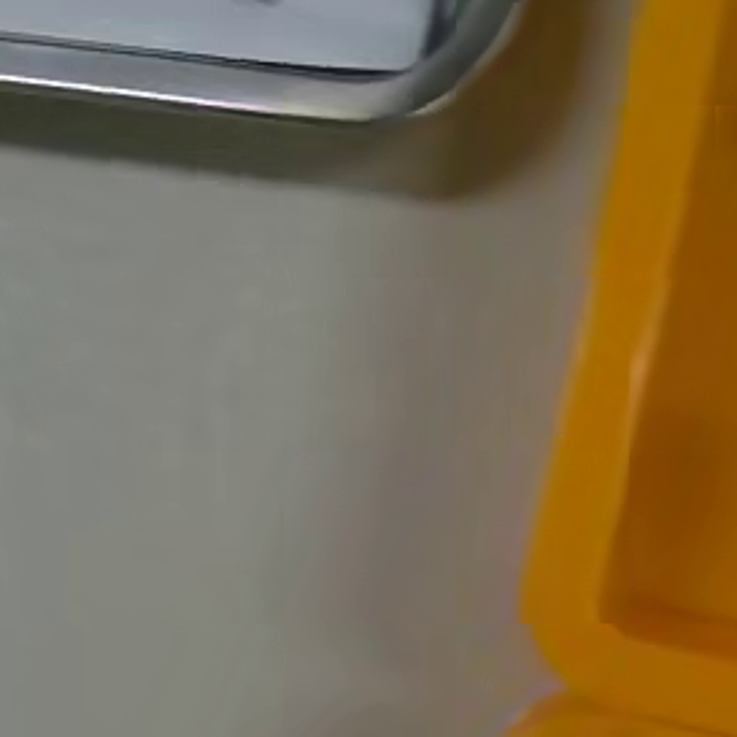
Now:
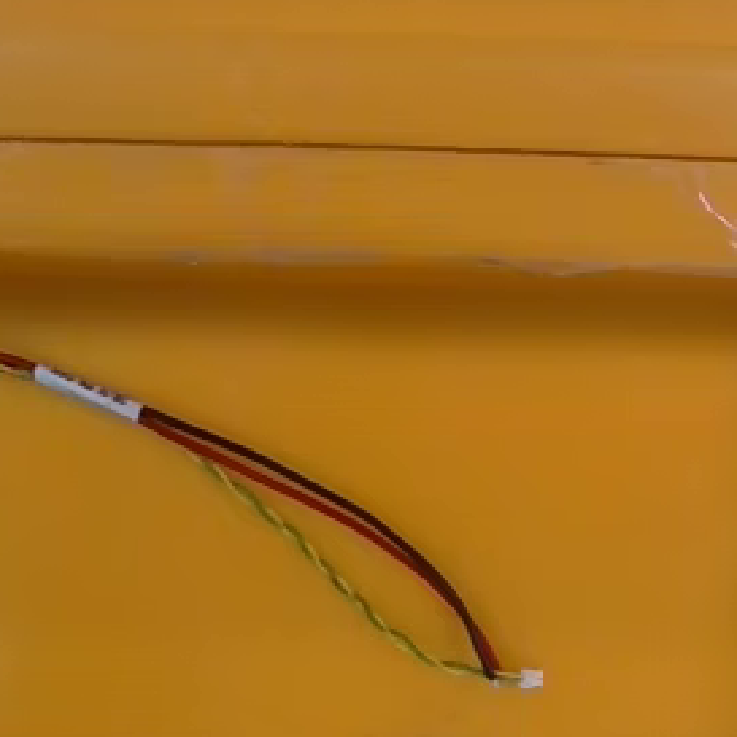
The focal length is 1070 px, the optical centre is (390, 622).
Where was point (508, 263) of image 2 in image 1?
out of view
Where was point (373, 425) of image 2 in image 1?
out of view
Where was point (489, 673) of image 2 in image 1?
out of view
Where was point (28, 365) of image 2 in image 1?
out of view
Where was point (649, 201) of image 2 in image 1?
out of view
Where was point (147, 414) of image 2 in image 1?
out of view
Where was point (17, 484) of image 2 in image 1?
out of view
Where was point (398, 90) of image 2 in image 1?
out of view
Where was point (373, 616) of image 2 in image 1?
out of view
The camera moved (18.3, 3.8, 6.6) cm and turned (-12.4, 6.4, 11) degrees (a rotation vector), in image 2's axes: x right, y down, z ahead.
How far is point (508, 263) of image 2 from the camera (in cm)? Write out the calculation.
Same point in image 1: out of view, so can't triangulate
Depth by eye ≈ 16.2 cm
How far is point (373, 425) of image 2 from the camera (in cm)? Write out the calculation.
Same point in image 1: out of view, so can't triangulate
Depth by eye ≈ 23.2 cm
